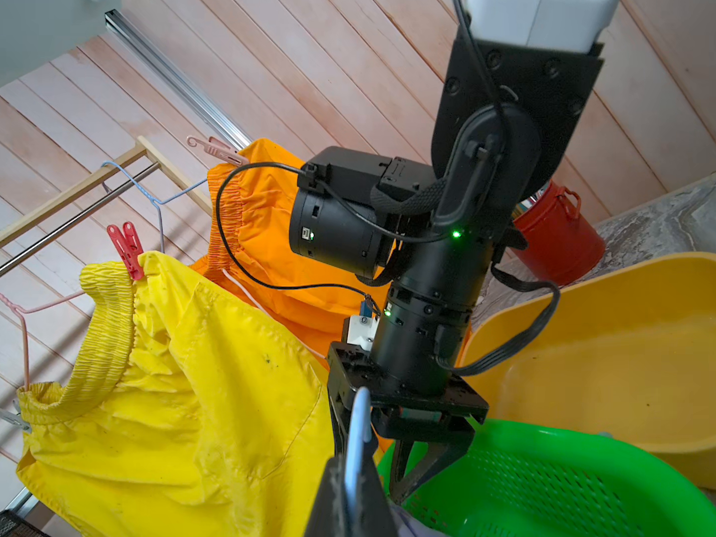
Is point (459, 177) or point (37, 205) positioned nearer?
point (459, 177)

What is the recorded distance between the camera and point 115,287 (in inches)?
13.38

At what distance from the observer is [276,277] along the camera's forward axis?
50.1 cm

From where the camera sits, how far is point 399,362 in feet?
0.655

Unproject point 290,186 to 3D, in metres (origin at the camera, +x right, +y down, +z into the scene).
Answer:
(-0.090, -0.101, 0.444)

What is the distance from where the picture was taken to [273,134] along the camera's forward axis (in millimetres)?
788

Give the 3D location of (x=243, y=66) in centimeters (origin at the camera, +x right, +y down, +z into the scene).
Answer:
(-24.0, -39.4, 70.7)

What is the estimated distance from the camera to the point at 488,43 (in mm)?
137

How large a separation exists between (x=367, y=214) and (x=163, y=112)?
80.9cm

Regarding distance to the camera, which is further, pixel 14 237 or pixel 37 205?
pixel 37 205

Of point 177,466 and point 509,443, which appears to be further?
point 177,466

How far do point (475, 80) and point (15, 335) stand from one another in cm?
77.8

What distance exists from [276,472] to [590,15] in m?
0.416

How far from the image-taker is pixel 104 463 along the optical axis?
445 mm

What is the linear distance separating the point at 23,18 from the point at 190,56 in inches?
11.35

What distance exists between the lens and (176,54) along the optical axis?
771mm

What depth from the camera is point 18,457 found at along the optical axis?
0.511m

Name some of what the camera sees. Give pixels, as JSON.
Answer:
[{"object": "pale blue wire", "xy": [358, 428]}]
